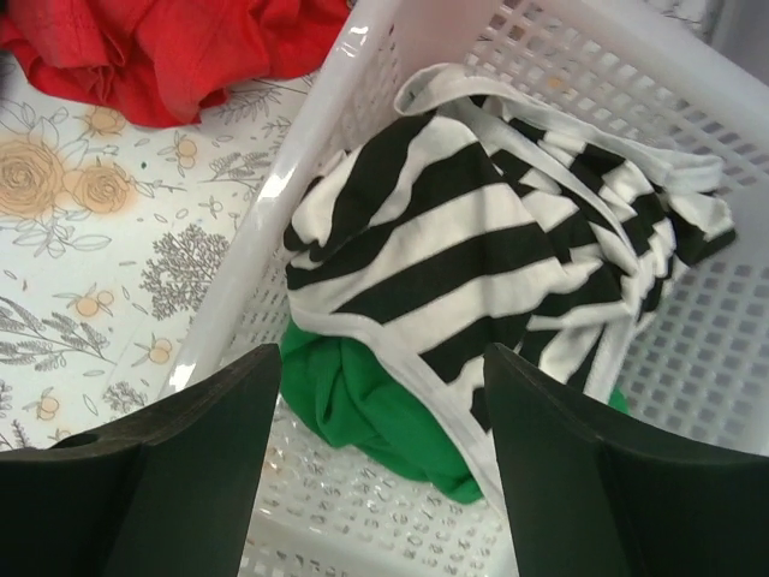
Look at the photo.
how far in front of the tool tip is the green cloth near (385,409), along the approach 30 millimetres
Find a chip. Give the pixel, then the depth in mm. no chip visible
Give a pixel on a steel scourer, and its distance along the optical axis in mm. not in frame
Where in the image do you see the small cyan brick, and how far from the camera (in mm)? small cyan brick not found
